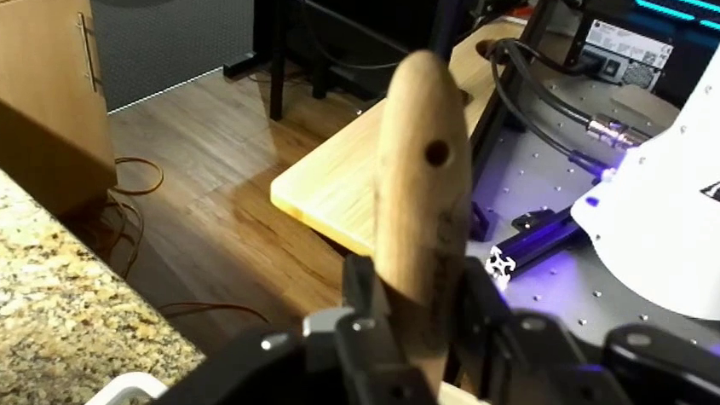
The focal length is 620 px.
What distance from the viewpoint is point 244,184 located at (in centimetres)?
198.8

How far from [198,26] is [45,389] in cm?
247.2

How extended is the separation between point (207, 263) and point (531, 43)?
3.731 feet

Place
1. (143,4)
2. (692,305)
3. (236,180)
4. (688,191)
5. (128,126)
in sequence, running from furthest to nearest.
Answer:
1. (143,4)
2. (128,126)
3. (236,180)
4. (692,305)
5. (688,191)

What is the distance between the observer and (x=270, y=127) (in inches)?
88.11

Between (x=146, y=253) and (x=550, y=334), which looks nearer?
(x=550, y=334)

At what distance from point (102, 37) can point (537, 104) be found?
7.534ft

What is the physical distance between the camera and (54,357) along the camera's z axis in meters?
0.475

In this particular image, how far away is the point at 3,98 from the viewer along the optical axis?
1347mm

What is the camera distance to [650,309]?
548 millimetres

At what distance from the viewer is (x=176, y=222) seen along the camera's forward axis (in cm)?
182.0

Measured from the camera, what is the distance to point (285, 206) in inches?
24.26

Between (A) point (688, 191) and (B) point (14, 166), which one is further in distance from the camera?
(B) point (14, 166)

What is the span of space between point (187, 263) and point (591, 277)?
1.329 metres

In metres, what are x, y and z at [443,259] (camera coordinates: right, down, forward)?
(0.020, 0.014, 0.151)

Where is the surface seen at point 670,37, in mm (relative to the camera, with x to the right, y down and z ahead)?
(371, -197, 806)

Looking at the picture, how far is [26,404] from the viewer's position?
17.37 inches

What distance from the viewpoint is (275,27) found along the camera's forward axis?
2.135m

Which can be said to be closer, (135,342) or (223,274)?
(135,342)

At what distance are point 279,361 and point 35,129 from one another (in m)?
1.559

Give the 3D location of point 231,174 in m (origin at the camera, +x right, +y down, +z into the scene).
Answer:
(-0.421, -0.092, 2.016)

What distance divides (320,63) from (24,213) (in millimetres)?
1865

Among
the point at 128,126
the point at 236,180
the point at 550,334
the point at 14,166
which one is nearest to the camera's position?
the point at 550,334
